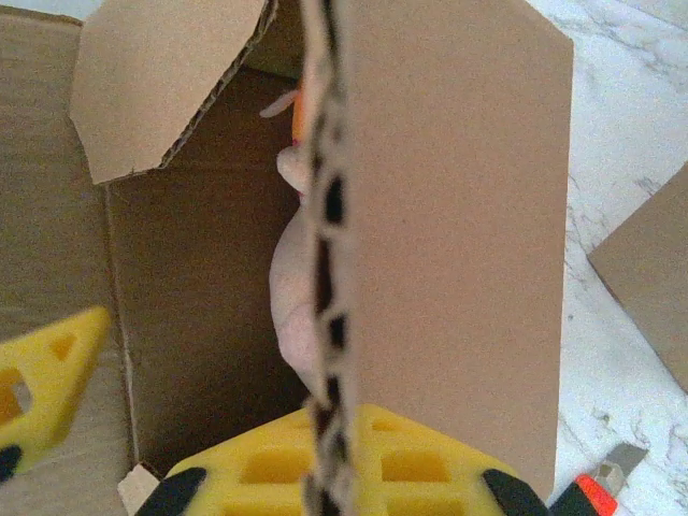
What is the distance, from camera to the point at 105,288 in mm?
173

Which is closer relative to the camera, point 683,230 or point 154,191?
point 154,191

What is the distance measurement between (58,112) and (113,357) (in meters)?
0.10

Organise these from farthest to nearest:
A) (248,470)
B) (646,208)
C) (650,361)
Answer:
(650,361)
(646,208)
(248,470)

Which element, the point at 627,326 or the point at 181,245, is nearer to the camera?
the point at 181,245

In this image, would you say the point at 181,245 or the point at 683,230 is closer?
the point at 181,245

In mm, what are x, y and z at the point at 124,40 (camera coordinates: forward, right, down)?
(126, -66, -66)

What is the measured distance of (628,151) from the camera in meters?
0.40

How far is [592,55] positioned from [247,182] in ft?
1.39

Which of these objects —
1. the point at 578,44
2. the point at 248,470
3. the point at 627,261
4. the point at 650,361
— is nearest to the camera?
the point at 248,470

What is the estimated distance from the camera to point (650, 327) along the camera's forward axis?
332 millimetres

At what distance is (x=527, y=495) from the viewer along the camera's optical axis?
6.1 centimetres

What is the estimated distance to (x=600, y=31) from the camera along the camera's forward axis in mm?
447

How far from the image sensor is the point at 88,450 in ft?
0.57

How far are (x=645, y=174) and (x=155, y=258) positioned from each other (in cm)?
42.7

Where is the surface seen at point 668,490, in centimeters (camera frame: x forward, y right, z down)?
(31.7, 24.4, 17.3)

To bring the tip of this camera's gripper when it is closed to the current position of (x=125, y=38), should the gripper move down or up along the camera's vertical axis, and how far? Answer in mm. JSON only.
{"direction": "up", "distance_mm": 103}

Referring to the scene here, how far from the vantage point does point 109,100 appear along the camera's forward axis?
0.13 meters

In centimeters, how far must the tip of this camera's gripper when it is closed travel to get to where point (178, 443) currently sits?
13.9

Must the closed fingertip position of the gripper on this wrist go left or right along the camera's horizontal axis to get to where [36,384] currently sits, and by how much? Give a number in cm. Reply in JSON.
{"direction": "left", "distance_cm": 6.8}

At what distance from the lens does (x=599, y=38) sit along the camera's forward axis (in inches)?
17.51

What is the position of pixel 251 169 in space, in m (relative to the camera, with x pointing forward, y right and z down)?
(0.217, -0.047, -0.047)

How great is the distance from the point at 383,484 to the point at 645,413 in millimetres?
369

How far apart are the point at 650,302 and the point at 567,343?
2.84 inches

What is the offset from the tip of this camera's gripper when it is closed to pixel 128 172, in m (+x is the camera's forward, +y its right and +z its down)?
(0.018, -0.058, -0.060)

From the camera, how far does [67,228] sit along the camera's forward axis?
0.534ft
